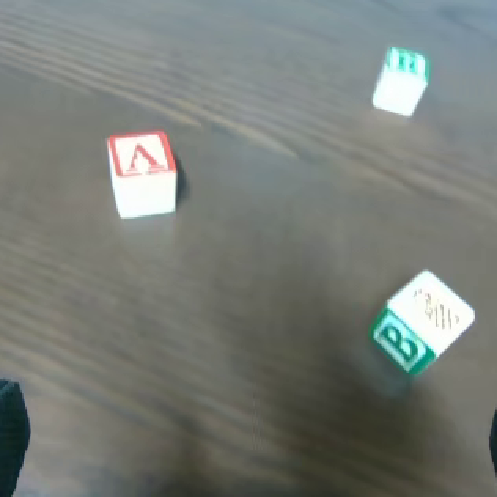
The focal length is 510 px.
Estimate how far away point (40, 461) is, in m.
0.196
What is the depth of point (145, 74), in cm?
34.8
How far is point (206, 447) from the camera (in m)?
0.208
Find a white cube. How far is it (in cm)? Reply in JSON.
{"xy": [403, 79], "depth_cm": 34.3}
